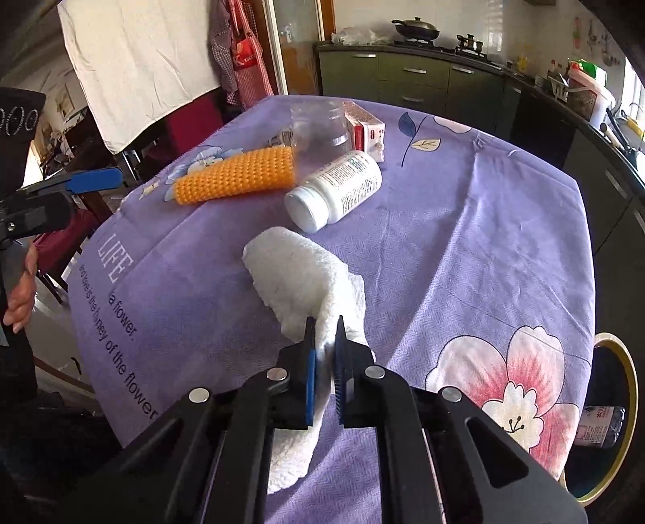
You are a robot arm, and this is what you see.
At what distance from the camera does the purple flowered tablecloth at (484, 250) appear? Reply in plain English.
Roughly 18.1cm from the viewpoint.
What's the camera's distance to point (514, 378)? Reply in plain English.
The camera is 11.7cm from point (514, 378).
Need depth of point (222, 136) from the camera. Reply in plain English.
I'd say 38.6cm.
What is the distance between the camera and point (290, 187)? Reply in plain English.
I'd say 25.5cm.
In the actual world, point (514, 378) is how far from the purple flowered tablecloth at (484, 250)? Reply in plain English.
Best guess: 11.1cm.
